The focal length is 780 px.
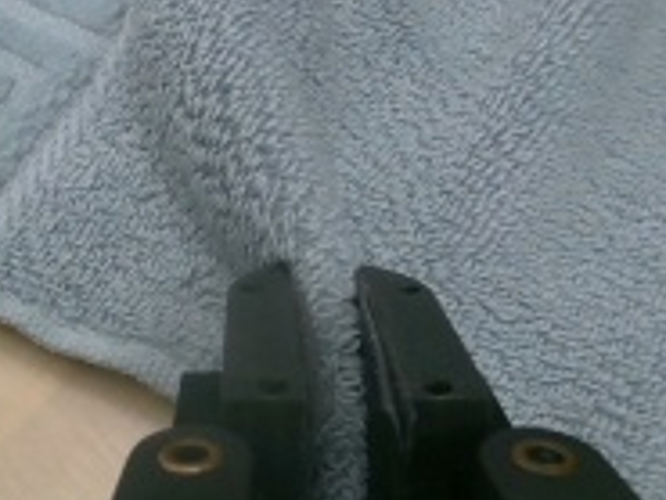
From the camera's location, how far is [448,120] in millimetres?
159

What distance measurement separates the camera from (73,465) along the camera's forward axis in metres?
0.12

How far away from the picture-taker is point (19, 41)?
0.16 m

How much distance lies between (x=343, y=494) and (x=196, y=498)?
33mm

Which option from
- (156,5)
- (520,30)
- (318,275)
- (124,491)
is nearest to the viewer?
(124,491)

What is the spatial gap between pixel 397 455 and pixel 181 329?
0.164 ft

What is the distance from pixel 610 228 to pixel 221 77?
0.251 ft

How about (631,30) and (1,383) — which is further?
(631,30)

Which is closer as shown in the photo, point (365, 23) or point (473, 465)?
point (473, 465)

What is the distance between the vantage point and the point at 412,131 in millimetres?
155

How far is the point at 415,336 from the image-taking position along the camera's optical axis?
87 mm

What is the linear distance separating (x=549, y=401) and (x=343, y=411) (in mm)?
39

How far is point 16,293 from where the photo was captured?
11.8cm

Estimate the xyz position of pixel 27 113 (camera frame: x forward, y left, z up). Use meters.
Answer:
(0.142, 0.057, 0.026)

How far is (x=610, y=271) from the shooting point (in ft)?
0.46

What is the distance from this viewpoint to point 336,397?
96mm

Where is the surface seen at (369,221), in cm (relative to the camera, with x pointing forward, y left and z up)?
(13.4, -0.6, 0.5)

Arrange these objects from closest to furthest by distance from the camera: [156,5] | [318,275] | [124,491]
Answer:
[124,491]
[318,275]
[156,5]

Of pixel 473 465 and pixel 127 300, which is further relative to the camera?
pixel 127 300

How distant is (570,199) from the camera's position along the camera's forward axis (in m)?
0.15

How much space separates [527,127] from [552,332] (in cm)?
5.2

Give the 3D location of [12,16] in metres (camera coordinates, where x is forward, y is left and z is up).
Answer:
(0.159, 0.067, 0.049)

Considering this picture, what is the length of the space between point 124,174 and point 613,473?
92 millimetres
